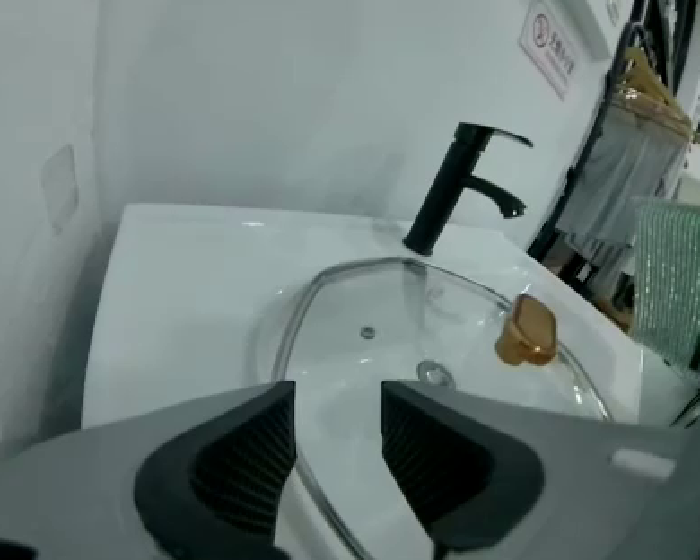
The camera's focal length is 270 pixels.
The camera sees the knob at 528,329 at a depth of 15 cm.
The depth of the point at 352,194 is 38 cm.
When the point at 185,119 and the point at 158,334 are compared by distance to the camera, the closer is the point at 158,334.
